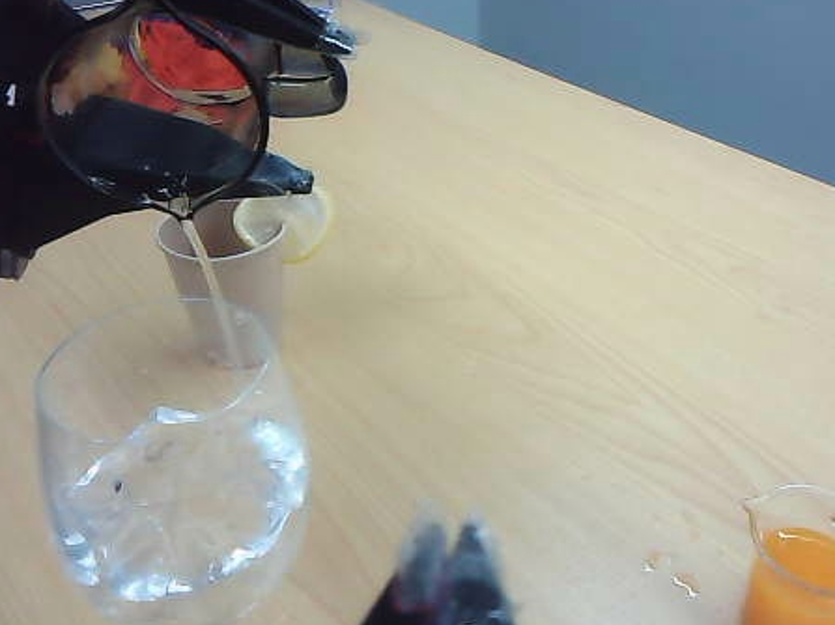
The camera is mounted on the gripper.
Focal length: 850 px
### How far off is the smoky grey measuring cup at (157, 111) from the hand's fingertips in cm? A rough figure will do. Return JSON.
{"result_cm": 20}

